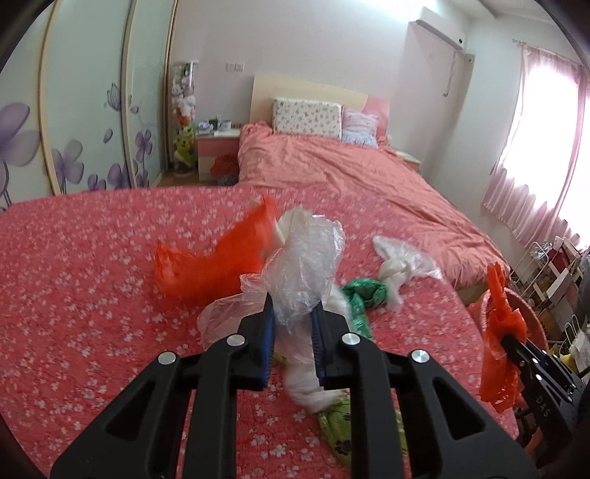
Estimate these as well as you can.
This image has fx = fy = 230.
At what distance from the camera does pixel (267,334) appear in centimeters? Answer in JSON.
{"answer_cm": 8.1}
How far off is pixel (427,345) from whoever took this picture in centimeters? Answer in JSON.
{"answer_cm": 22.8}
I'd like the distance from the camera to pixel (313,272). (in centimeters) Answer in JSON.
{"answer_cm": 11.5}
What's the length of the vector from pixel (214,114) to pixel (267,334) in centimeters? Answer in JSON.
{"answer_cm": 244.1}
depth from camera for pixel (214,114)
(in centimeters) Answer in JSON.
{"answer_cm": 196.9}
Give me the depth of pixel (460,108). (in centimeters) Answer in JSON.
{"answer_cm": 210.2}
